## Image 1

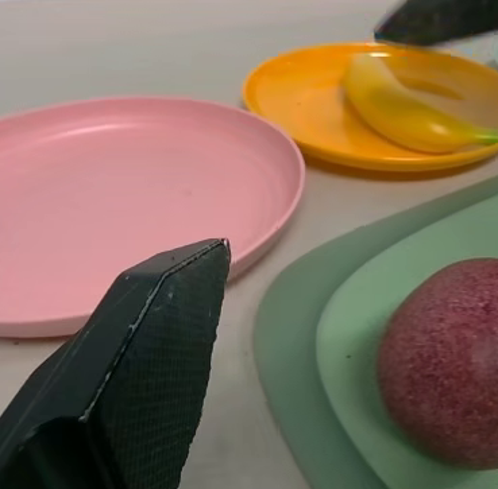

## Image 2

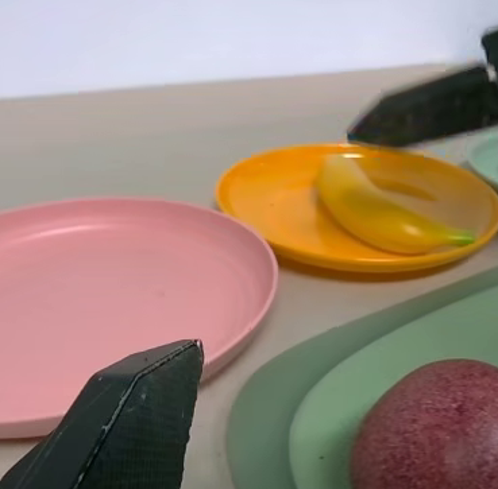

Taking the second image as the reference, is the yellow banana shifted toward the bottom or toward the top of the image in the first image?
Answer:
Toward the top
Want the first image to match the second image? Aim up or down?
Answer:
Up
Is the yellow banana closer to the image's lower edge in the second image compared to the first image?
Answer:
Yes
